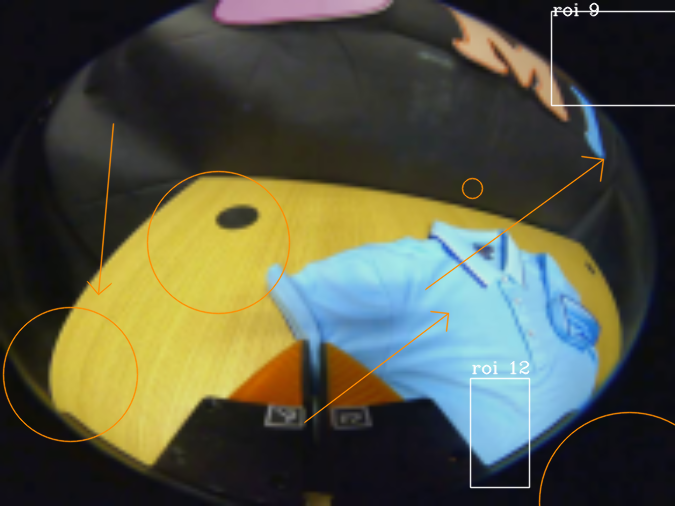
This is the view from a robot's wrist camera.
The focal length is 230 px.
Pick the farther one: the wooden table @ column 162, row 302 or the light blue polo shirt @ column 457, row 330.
the light blue polo shirt
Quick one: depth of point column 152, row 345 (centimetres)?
11.3 centimeters
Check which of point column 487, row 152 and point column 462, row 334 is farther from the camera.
point column 487, row 152
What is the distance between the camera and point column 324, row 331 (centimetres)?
16.1 centimeters
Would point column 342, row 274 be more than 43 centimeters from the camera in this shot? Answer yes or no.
no
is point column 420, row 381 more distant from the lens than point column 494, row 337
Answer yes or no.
no
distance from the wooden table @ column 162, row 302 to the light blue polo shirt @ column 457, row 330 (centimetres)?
26.0 centimeters
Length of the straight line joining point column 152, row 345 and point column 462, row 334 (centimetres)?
25.8 centimeters
